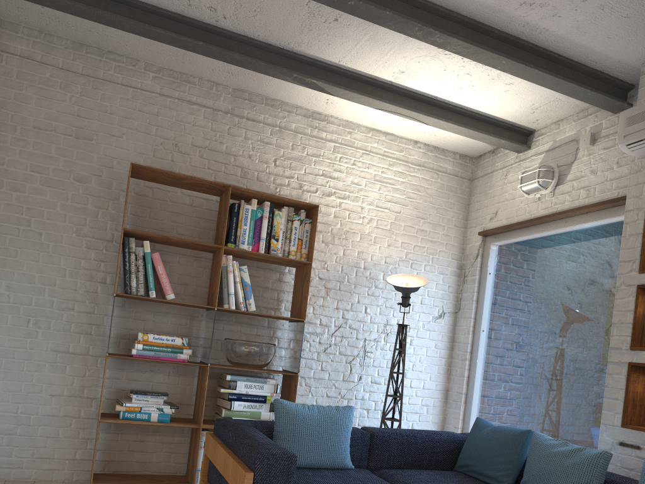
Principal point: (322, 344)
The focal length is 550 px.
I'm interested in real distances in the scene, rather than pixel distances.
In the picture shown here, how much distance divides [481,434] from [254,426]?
59.1 inches

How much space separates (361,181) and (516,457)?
256cm

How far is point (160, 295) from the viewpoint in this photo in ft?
13.2

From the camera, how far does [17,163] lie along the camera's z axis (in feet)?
12.0

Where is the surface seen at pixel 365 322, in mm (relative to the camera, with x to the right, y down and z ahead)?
(366, -187, 4662)

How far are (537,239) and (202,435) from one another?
9.66ft

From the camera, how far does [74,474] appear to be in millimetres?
3858

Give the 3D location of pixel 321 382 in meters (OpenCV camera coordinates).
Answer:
(-0.01, 0.32, 4.53)

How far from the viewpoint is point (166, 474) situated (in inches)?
161

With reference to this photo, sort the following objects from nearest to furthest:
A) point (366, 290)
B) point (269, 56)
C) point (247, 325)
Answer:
point (269, 56) < point (247, 325) < point (366, 290)

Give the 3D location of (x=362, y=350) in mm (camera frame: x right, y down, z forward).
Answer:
(339, 48, 4659)

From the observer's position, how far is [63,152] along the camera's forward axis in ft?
12.4

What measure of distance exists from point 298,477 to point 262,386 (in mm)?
1137

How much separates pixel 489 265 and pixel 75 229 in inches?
129

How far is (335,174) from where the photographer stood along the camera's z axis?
4514 mm

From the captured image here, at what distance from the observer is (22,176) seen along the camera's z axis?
3.68 meters

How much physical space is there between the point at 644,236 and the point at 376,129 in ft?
7.79

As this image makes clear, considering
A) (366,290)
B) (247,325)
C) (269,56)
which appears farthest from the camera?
(366,290)

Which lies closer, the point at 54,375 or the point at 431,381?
the point at 54,375

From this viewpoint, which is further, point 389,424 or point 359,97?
point 389,424

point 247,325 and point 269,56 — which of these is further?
point 247,325

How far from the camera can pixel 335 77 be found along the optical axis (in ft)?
12.3

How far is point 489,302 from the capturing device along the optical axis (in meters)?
4.73
